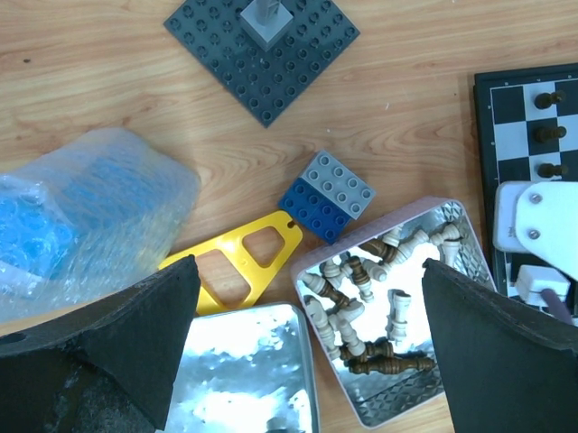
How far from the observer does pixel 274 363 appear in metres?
0.385

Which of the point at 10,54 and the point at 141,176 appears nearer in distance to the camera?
the point at 141,176

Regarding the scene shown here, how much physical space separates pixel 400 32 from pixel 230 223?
0.250 metres

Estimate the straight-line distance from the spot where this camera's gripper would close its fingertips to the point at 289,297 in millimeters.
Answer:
246

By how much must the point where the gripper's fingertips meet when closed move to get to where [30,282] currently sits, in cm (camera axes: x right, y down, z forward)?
(-11.9, 1.0, 2.5)

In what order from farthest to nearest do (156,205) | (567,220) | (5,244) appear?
(156,205) → (567,220) → (5,244)

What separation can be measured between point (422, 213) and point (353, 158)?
0.088m

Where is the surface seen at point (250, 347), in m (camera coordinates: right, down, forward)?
(-0.037, 0.127, 0.379)

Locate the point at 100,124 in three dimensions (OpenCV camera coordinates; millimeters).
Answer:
(-169, -82, 362)

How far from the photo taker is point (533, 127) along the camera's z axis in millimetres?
378

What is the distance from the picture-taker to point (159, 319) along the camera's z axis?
0.112m

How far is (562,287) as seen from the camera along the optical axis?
7.31 inches

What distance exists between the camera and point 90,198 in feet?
0.678

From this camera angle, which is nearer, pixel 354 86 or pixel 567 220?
pixel 567 220

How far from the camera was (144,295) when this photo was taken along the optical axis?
0.341ft

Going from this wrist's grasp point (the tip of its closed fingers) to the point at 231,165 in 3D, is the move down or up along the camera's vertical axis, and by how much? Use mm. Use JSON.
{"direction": "up", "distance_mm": 67}

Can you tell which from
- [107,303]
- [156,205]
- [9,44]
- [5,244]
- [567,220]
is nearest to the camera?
[107,303]

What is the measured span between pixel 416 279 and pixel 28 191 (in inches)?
13.43

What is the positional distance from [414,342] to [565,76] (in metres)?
0.314

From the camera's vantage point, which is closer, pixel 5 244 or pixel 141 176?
pixel 5 244

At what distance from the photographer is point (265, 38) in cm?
33.2

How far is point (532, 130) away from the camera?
1.240 feet

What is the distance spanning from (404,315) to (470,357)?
0.298 m

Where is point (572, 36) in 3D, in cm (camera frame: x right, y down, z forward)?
(30.2, -19.2, 39.5)

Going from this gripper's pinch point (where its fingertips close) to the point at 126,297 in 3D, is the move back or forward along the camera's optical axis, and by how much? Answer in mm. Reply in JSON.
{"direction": "back", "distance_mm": 45}

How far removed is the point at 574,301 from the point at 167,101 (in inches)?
14.05

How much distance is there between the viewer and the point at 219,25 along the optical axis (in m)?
0.358
